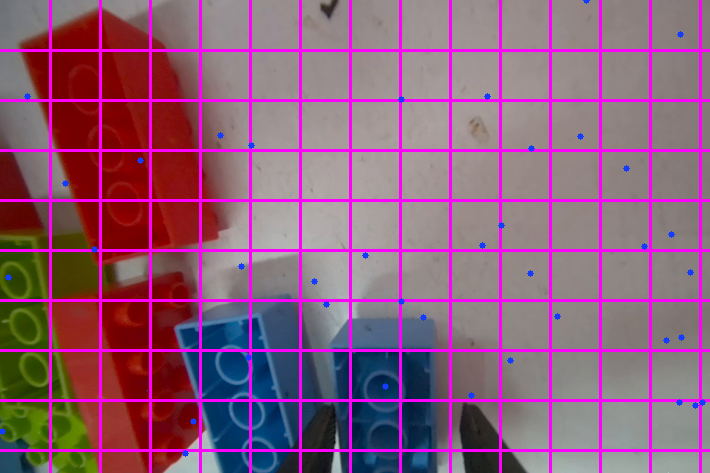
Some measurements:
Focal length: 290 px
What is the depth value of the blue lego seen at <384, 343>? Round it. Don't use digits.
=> nine centimetres
